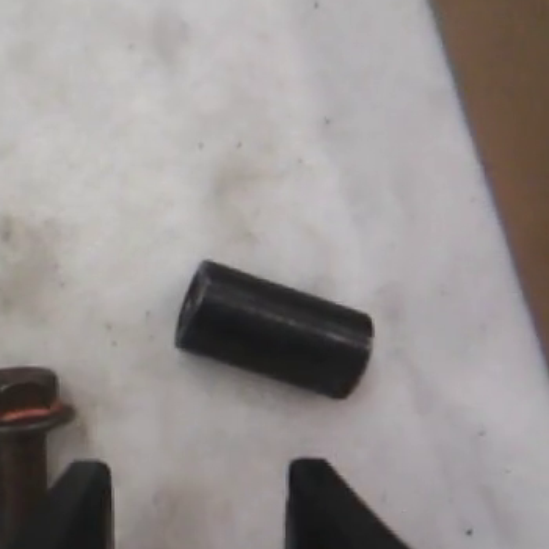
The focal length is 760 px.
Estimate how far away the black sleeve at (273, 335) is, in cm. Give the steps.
Real size ≈ 1.7 cm
Endpoints: (261, 374), (289, 287)
Apparent size = sqrt((289 - 261)^2 + (374 - 287)^2) = 91 px
Distance = focal length * real size / apparent size = 760 * 1.7 / 91 = 14.2 cm
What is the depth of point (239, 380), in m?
0.151
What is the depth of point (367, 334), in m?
0.140
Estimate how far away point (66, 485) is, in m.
0.103
